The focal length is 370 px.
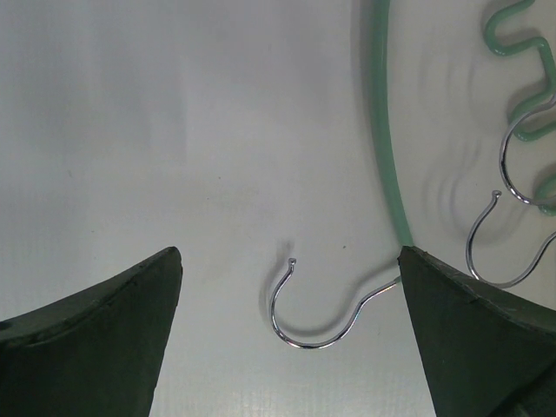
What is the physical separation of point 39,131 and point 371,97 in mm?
162

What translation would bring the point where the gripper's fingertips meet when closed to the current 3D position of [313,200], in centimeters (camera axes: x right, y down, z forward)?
(1.4, -2.3, 4.9)

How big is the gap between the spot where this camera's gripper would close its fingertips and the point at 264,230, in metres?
0.051

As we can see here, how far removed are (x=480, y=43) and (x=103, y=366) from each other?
21.9 centimetres

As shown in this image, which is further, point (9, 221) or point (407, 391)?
point (407, 391)

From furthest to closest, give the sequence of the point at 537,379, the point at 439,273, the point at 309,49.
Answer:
the point at 309,49, the point at 439,273, the point at 537,379

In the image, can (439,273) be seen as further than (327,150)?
No

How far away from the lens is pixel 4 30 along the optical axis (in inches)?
6.72

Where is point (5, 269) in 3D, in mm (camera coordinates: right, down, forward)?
(-135, 30, 190)

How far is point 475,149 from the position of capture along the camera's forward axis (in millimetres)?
201

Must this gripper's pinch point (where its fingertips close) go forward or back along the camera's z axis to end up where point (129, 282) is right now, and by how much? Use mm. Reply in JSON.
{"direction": "back", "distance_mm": 44}

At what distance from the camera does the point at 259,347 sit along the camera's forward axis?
0.210m

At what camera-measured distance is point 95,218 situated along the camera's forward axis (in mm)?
189

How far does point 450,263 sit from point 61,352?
0.199m

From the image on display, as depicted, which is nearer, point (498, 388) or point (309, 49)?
point (498, 388)

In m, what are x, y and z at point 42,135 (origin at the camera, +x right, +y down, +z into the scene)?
(-0.111, -0.034, 0.180)

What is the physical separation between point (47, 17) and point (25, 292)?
0.433 ft

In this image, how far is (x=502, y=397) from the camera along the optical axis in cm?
7.6

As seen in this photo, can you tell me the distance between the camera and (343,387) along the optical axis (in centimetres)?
22.0

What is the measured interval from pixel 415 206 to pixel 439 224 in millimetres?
18

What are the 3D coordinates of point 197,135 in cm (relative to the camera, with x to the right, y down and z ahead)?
(-3.9, -3.6, 18.7)

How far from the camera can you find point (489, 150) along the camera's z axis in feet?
0.662

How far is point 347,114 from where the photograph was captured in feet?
0.628

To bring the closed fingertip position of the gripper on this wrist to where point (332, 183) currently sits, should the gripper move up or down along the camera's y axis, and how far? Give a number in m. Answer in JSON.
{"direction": "up", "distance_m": 0.032}

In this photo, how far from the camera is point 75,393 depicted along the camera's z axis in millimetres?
78

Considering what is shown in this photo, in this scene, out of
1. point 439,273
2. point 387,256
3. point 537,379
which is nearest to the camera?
point 537,379

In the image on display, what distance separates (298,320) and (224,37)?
15.2 cm
